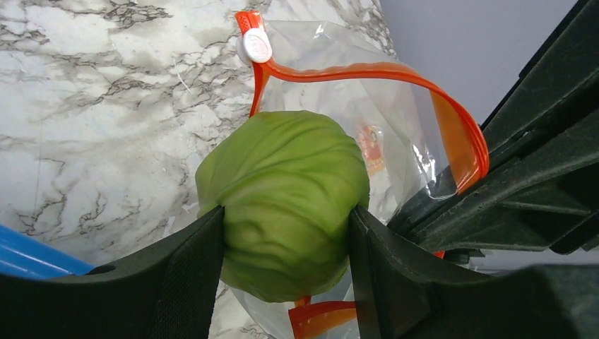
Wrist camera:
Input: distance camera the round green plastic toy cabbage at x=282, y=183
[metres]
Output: 0.122
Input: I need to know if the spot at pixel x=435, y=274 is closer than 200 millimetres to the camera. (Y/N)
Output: Y
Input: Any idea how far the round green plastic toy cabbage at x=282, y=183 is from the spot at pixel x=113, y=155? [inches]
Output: 8.6
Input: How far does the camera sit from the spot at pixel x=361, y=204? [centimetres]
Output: 13.5
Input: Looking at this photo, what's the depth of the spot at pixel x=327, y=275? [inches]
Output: 5.0
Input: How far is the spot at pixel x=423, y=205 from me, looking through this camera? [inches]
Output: 4.2
